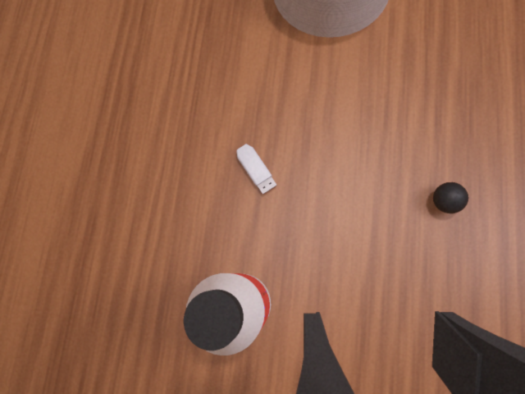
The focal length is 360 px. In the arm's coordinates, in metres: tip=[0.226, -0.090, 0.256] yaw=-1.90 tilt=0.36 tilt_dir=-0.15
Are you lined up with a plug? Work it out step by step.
Plug: pixel (256, 168)
Where the gripper would land: (323, 298)
Offset right in the image ≈ -0.054 m
Offset up in the image ≈ 0.107 m
Image right, in the arm's axes = (cos(yaw), sin(yaw)) = (cos(-1.90), sin(-1.90)) = (-0.323, -0.946)
Image up, in the arm's axes = (-sin(yaw), cos(yaw)) = (0.946, -0.323)
Move = offset right · image right + offset up · image up = -0.054 · (-0.323, -0.946) + 0.107 · (0.946, -0.323) = (0.119, 0.017) m
Target = tip + move = (0.226, -0.090) + (0.119, 0.017) = (0.345, -0.073) m
Distance to move = √(0.119² + 0.017²) = 0.120 m
Lined up (within 0.02 m)? 0.120 ≥ 0.02, so no
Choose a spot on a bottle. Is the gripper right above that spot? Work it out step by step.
Bottle: pixel (226, 313)
Where the gripper would land: (323, 298)
Offset right in the image ≈ -0.059 m
Offset up in the image ≈ -0.001 m
Image right, in the arm's axes = (cos(yaw), sin(yaw)) = (cos(-1.90), sin(-1.90)) = (-0.323, -0.946)
Image up, in the arm's axes = (-sin(yaw), cos(yaw)) = (0.946, -0.323)
Move = offset right · image right + offset up · image up = -0.059 · (-0.323, -0.946) + (-0.001) · (0.946, -0.323) = (0.018, 0.056) m
Target = tip + move = (0.226, -0.090) + (0.018, 0.056) = (0.244, -0.034) m
Distance to move = √(0.018² + 0.056²) = 0.059 m
Lined up (within 0.02 m)? 0.059 ≥ 0.02, so no
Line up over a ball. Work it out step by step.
Ball: pixel (450, 198)
Where the gripper would land: (323, 298)
Offset right in the image ≈ 0.097 m
Offset up in the image ≈ 0.075 m
Image right, in the arm's axes = (cos(yaw), sin(yaw)) = (cos(-1.90), sin(-1.90)) = (-0.323, -0.946)
Image up, in the arm's axes = (-sin(yaw), cos(yaw)) = (0.946, -0.323)
Move = offset right · image right + offset up · image up = 0.097 · (-0.323, -0.946) + 0.075 · (0.946, -0.323) = (0.040, -0.116) m
Target = tip + move = (0.226, -0.090) + (0.040, -0.116) = (0.266, -0.206) m
Distance to move = √(0.040² + (-0.116)²) = 0.123 m
Already lined up (within 0.02 m)? 0.123 ≥ 0.02, so no
